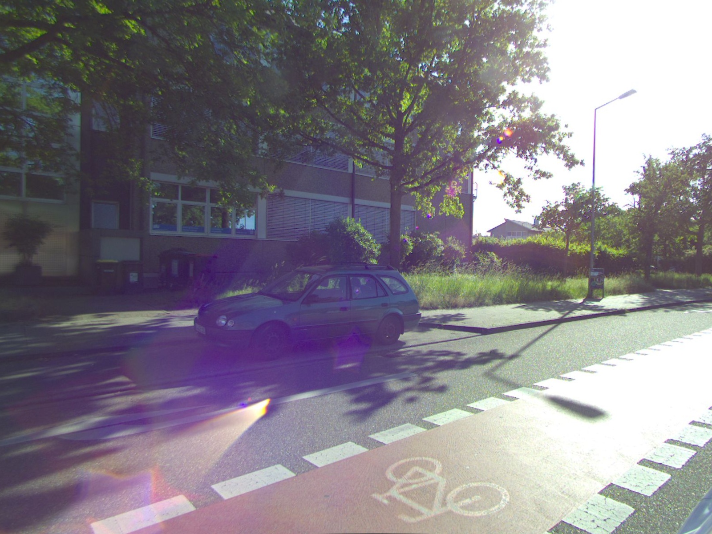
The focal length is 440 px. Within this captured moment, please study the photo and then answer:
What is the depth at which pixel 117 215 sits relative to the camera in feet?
59.4

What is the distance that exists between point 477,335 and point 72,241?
1490 cm

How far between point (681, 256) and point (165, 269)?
60474 mm

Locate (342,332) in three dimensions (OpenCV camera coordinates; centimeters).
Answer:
(-22, 108, 763)

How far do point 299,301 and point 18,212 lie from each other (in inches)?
457

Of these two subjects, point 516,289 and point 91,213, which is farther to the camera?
point 91,213

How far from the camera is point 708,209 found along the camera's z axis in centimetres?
3423

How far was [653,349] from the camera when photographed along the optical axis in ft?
25.8

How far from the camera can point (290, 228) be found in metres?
22.2

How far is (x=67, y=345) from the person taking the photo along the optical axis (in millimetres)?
7097

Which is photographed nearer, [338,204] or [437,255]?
[338,204]

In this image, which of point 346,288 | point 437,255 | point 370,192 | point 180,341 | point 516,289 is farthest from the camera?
point 437,255

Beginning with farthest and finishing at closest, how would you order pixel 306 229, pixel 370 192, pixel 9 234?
pixel 370 192, pixel 306 229, pixel 9 234

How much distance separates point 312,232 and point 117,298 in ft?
29.2

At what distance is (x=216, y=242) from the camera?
19875 millimetres

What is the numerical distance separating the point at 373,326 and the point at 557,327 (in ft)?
17.7

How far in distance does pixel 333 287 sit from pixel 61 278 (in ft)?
38.9

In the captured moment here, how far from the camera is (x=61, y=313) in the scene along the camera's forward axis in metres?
9.68

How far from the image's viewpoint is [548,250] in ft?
85.1

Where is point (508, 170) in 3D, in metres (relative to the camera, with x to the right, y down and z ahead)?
(6.10, -3.71, 17.30)

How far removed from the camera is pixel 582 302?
15.8m

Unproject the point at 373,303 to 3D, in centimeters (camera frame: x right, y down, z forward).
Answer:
(33, 64, 806)

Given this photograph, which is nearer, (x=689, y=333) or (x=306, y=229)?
(x=689, y=333)
